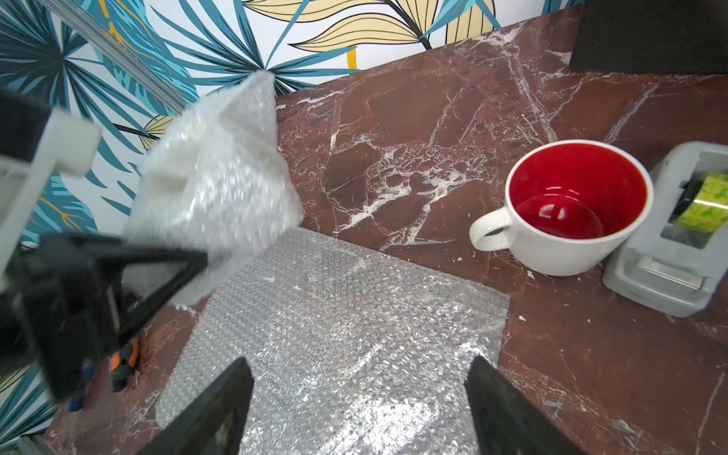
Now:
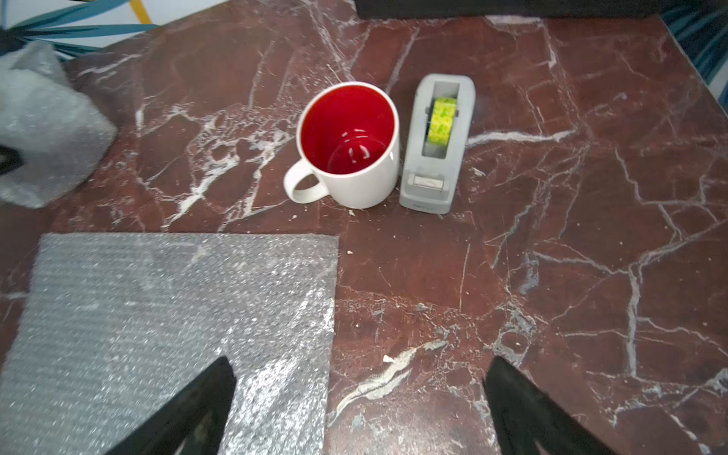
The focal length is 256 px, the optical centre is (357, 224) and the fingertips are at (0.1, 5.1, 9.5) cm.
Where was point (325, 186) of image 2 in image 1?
[509, 240]
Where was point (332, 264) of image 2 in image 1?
[498, 324]
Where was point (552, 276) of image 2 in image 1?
out of view
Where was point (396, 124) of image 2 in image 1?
[649, 199]
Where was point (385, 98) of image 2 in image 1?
[637, 166]
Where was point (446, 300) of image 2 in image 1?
[670, 437]
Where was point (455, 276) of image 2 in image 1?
[691, 409]
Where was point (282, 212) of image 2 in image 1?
[447, 251]
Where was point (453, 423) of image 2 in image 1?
out of view
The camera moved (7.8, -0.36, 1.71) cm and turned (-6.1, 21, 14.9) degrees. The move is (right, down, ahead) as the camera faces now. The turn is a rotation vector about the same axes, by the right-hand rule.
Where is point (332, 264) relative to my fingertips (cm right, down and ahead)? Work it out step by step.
Match in image 1: (498, 324)
Lens distortion: small
With the camera's turn undone = (498, 324) rotated by (6.1, -21, -14.9) degrees = (405, 261)
Shift in x = 405 - 332 = 73 px
Pixels from centre = 405 - 357 = 48 px
Depth = (focal length × move right - pixels from centre × move ahead) / shift = (256 × 7.8 - 48 × 1.71) / 73 = (1996.8 - 82.08) / 73 = 1914.72 / 73 = 26.2 cm
Right of the camera ≈ -2.6 cm
Down from the camera ≈ 3.8 cm
From the fingertips = (right, down, depth) - fingertips = (-2.6, 3.8, 26.2) - (0.1, 5.1, 9.5) = (-2.7, -1.3, 16.7) cm
Is that point where the fingertips would close? no
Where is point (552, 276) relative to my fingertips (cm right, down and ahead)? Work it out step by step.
Match in image 1: out of view, so can't triangulate
Depth by eye ≈ 23.1 cm
Right of the camera ≈ 17.6 cm
Down from the camera ≈ 4.5 cm
From the fingertips = (right, down, depth) - fingertips = (17.6, 4.5, 23.1) - (0.1, 5.1, 9.5) = (17.5, -0.6, 13.6) cm
Is that point where the fingertips would close? no
